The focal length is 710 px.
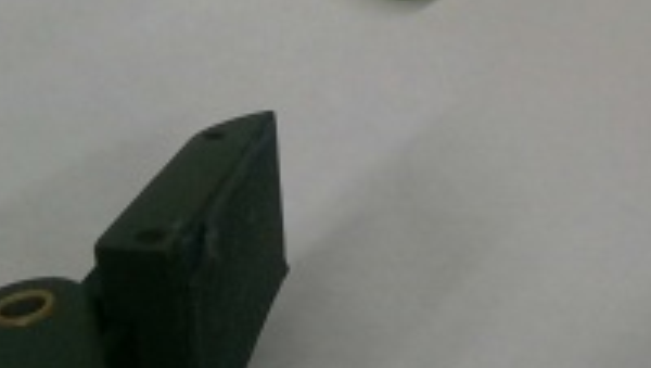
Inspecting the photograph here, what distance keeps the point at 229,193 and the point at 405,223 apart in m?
0.073

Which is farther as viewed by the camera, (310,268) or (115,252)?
(310,268)

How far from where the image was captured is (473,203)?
15.2 cm

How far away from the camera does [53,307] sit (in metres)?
0.069

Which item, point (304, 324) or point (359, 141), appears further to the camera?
point (359, 141)

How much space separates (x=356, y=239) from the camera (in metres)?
0.143

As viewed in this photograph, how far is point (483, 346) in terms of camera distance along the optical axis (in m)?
0.138

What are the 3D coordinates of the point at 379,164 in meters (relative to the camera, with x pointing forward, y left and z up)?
(0.152, -0.012, 0.004)

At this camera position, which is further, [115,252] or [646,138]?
[646,138]

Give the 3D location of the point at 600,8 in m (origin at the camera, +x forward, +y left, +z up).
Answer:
(0.192, -0.079, 0.050)

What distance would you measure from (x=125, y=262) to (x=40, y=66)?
9.0cm

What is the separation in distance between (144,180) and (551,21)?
114 millimetres

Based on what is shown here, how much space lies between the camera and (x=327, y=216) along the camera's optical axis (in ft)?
0.470

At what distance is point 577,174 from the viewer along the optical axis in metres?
0.163

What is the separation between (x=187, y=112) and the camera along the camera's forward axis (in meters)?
0.147

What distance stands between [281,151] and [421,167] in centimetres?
3.0

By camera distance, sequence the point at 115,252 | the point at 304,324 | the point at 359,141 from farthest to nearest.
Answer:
the point at 359,141
the point at 304,324
the point at 115,252

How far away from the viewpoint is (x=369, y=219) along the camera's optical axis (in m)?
0.145

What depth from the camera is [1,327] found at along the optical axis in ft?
0.222

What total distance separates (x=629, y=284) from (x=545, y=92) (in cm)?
5.2

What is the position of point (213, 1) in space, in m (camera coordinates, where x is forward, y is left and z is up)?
(0.162, 0.024, 0.041)

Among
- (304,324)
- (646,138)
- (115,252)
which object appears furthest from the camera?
(646,138)
